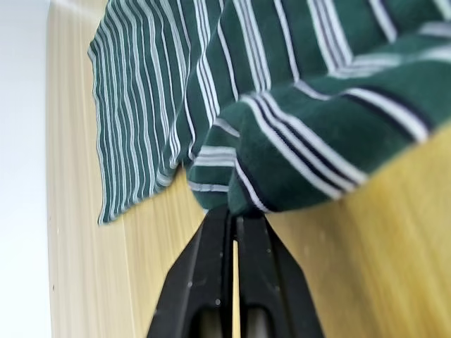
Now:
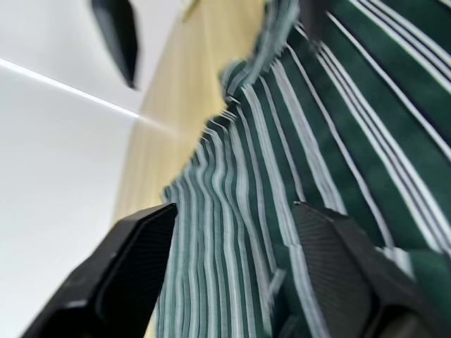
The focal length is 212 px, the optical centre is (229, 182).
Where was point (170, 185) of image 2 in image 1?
[96, 35]
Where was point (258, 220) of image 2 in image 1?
[176, 3]
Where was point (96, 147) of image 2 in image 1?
[8, 35]
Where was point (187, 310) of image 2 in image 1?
[126, 128]
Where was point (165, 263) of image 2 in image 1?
on the gripper
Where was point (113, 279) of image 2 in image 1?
on the gripper
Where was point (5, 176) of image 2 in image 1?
out of view
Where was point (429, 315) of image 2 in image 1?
on the gripper
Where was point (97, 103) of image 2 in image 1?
out of view
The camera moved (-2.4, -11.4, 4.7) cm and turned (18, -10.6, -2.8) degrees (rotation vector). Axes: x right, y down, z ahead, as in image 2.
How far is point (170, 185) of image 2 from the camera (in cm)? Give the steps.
Match in image 1: (96, 35)
Lens distortion: small
Corrected for the turn = (96, 35) rotated by (-18, 10.6, 2.8) degrees = (164, 122)
Shift in y = 122 - 185 = -63 px
Pixels from centre = 122 - 182 = -60 px
Depth = (focal length * move down - pixels from centre * move ahead) / shift = (212 * (-11.4) - (-60) * 4.7) / (-63) = (-2416.8 - (-282)) / (-63) = -2134.8 / (-63) = 33.9 cm
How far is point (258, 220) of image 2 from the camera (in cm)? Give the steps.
Match in image 1: (176, 3)
Lens distortion: small
Corrected for the turn = (176, 3) rotated by (-18, 10.6, 2.8) degrees = (228, 97)
Shift in y = 97 - 220 = -123 px
Pixels from centre = 97 - 182 = -85 px
Depth = (focal length * move down - pixels from centre * move ahead) / shift = (212 * (-11.4) - (-85) * 4.7) / (-123) = (-2416.8 - (-399.5)) / (-123) = -2017.3 / (-123) = 16.4 cm
